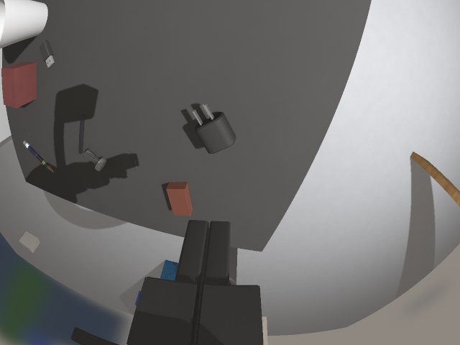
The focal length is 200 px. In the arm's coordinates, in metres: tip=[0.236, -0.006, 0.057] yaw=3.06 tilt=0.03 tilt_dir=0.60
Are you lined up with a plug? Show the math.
Plug: at (214, 130)
Spot straight below the gripper: (224, 140)
Error right in the image: about -0.010 m
Error up in the image: about 0.010 m
Image right, in the arm's axes = (cos(yaw), sin(yaw)) = (cos(3.06), sin(3.06)) = (-0.997, 0.082)
Image up, in the arm's axes = (-sin(yaw), cos(yaw)) = (-0.082, -0.997)
Move = error right * image right + error up * image up = -0.010 * (-0.997, 0.082) + 0.010 * (-0.082, -0.997) = (0.009, -0.011) m
New position = tip + move = (0.236, -0.006) + (0.009, -0.011) = (0.245, -0.017) m
Distance to move = sqrt(0.009^2 + (-0.011)^2) = 0.014 m
Lined up (within 0.02 m)? 0.014 < 0.02, so yes
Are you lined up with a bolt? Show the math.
Bolt: at (95, 160)
Spot straight below the gripper: (224, 140)
Error right in the image: about -0.175 m
Error up in the image: about -0.035 m
Image right, in the arm's axes = (cos(yaw), sin(yaw)) = (cos(3.06), sin(3.06)) = (-0.997, 0.082)
Image up, in the arm's axes = (-sin(yaw), cos(yaw)) = (-0.082, -0.997)
Move = error right * image right + error up * image up = -0.175 * (-0.997, 0.082) + (-0.035) * (-0.082, -0.997) = (0.177, 0.021) m
New position = tip + move = (0.236, -0.006) + (0.177, 0.021) = (0.413, 0.015) m
Distance to move = sqrt(0.177^2 + 0.021^2) = 0.178 m
Lined up (within 0.02 m)? 0.178 >= 0.02, so no
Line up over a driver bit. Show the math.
Driver bit: at (81, 133)
Spot straight below the gripper: (224, 140)
Error right in the image: about -0.194 m
Error up in the image: about 0.003 m
Image right, in the arm's axes = (cos(yaw), sin(yaw)) = (cos(3.06), sin(3.06)) = (-0.997, 0.082)
Image up, in the arm's axes = (-sin(yaw), cos(yaw)) = (-0.082, -0.997)
Move = error right * image right + error up * image up = -0.194 * (-0.997, 0.082) + 0.003 * (-0.082, -0.997) = (0.193, -0.019) m
New position = tip + move = (0.236, -0.006) + (0.193, -0.019) = (0.429, -0.025) m
Distance to move = sqrt(0.193^2 + (-0.019)^2) = 0.194 m
Lined up before moving (within 0.02 m)? 0.194 >= 0.02, so no
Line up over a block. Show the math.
Block: at (180, 198)
Spot straight below the gripper: (224, 140)
Error right in the image: about -0.058 m
Error up in the image: about -0.086 m
Image right, in the arm's axes = (cos(yaw), sin(yaw)) = (cos(3.06), sin(3.06)) = (-0.997, 0.082)
Image up, in the arm's axes = (-sin(yaw), cos(yaw)) = (-0.082, -0.997)
Move = error right * image right + error up * image up = -0.058 * (-0.997, 0.082) + (-0.086) * (-0.082, -0.997) = (0.065, 0.081) m
New position = tip + move = (0.236, -0.006) + (0.065, 0.081) = (0.301, 0.075) m
Distance to move = sqrt(0.065^2 + 0.081^2) = 0.104 m
Lined up before moving (within 0.02 m)? 0.104 >= 0.02, so no
